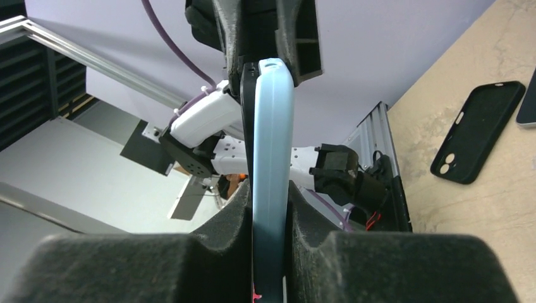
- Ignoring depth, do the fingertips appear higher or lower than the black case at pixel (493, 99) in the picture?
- The fingertips are lower in the picture.
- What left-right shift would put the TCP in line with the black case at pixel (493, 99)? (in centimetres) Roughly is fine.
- 31 centimetres to the right to line up with the black case at pixel (493, 99).
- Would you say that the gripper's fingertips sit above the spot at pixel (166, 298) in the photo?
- Yes.
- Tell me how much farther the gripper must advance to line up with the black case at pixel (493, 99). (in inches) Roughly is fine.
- 8 inches from the fingertips.
